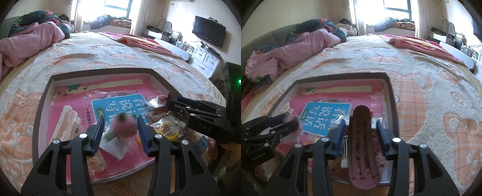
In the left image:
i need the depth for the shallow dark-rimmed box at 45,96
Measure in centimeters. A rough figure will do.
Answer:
14 centimeters
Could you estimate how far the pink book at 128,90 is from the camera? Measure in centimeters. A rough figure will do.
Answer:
24 centimeters
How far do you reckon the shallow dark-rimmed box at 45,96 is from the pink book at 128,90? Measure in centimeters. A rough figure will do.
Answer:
19 centimeters
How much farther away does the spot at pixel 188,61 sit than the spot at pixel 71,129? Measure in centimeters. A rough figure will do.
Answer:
120 centimeters
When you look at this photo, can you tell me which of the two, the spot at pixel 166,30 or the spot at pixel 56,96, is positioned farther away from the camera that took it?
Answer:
the spot at pixel 166,30
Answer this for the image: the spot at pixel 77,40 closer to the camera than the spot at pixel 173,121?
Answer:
no
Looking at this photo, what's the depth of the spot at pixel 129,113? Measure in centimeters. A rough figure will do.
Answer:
18 centimeters
